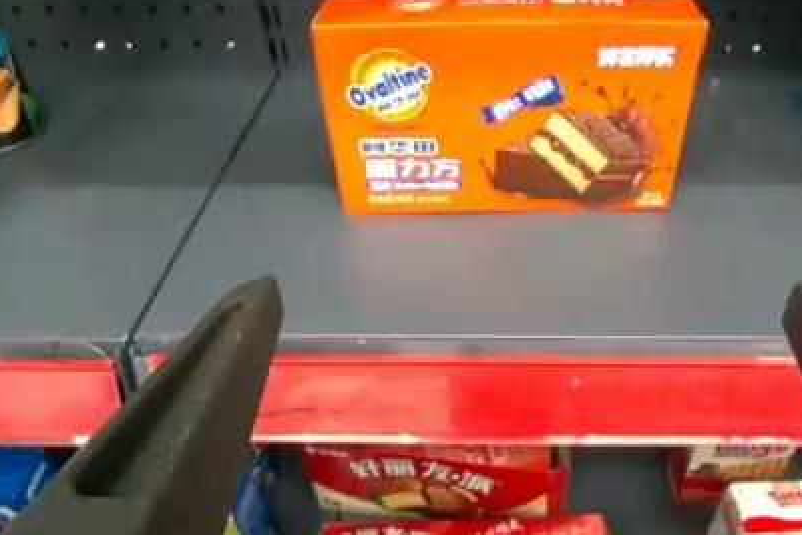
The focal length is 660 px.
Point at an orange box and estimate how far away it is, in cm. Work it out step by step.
Location: (505, 99)
Edge pixels: (325, 104), (690, 102)
Size in the image = √((690 − 325)² + (104 − 102)²) = 365 px
Actual size ≈ 17.7 cm
Depth = focal length × actual size / size in the image = 660 × 17.7 / 365 = 32.0 cm
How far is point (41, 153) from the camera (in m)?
0.41
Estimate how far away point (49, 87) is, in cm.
47.9
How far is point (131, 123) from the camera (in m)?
0.44
